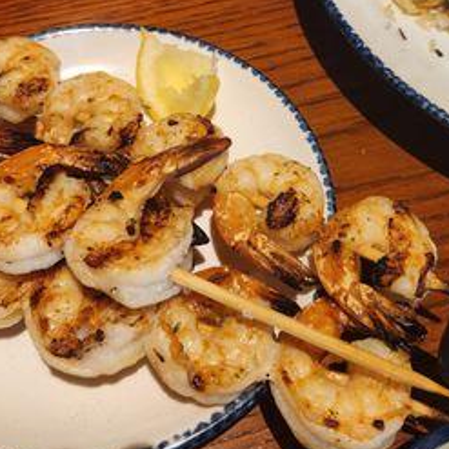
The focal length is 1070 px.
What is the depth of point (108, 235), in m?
0.353
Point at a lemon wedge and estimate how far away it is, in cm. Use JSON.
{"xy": [175, 79], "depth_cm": 45.0}
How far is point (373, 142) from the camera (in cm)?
45.4
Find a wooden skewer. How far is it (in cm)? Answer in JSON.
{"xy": [309, 333], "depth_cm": 34.5}
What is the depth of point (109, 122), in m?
0.409
